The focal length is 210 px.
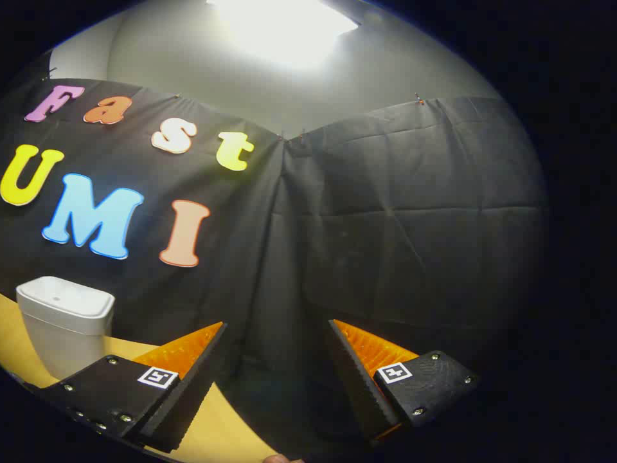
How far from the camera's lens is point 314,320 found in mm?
787

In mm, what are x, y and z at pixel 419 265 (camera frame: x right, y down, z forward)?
(347, 113, 562)

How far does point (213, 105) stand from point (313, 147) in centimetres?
71.4

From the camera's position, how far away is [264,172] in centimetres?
102.3

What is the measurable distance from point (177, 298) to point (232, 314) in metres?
0.261

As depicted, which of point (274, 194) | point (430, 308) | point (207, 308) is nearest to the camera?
point (430, 308)

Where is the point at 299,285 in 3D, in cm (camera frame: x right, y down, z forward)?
(-3.7, 27.2, 89.0)

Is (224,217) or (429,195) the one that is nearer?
(429,195)

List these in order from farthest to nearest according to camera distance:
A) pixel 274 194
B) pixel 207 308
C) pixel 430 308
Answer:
pixel 274 194 > pixel 207 308 > pixel 430 308

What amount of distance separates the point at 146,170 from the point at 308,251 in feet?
2.637

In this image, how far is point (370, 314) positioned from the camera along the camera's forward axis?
2.044 feet

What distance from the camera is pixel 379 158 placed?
0.747m

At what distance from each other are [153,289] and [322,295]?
68.0 centimetres

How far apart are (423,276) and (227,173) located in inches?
36.28

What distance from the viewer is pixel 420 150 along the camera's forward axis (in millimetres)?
620

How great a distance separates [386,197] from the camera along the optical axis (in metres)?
0.698

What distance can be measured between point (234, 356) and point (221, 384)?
21.8 centimetres

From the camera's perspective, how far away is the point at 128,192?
53.1cm

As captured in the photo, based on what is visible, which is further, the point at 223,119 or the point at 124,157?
the point at 223,119

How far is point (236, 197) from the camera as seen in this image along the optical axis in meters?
0.895

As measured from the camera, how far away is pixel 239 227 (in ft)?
2.908

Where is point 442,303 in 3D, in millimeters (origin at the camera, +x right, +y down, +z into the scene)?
(405, 228, 474)

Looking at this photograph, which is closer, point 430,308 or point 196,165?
point 430,308
